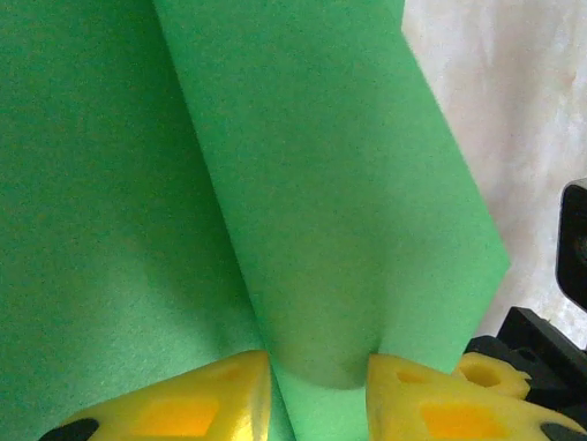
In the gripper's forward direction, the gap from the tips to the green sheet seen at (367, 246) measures 0.005 m.
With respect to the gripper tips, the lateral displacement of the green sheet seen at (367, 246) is 0.009 m to the right.
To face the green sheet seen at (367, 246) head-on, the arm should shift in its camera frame up.
